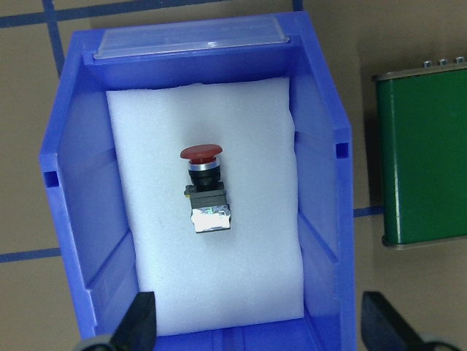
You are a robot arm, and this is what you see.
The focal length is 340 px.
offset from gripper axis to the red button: 4.1 centimetres to the left / 6.3 centimetres up
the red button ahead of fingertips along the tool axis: 14.3 centimetres
